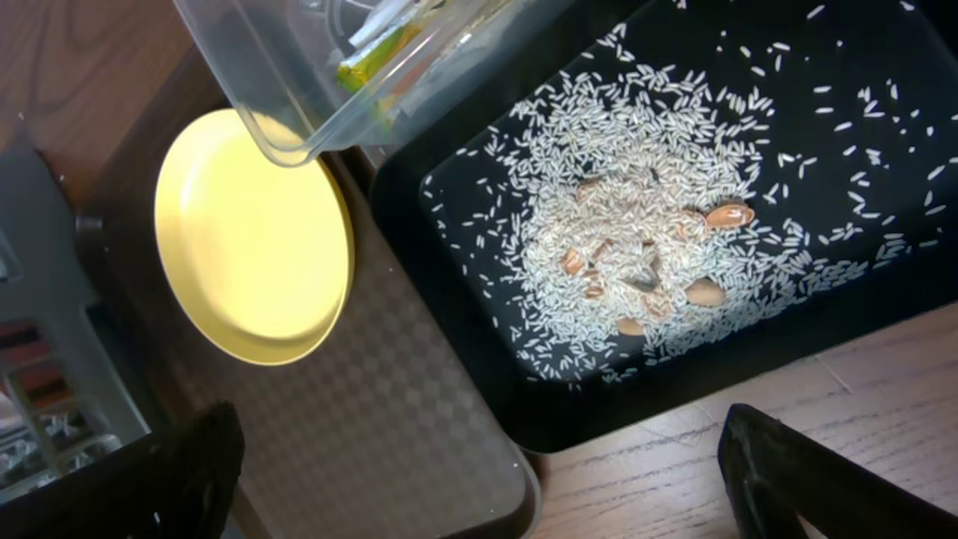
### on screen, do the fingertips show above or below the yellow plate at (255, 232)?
below

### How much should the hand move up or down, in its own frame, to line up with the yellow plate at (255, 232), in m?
0.057 down

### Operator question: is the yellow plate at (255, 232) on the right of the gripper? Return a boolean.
false

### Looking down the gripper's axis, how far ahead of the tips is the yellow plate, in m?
0.269

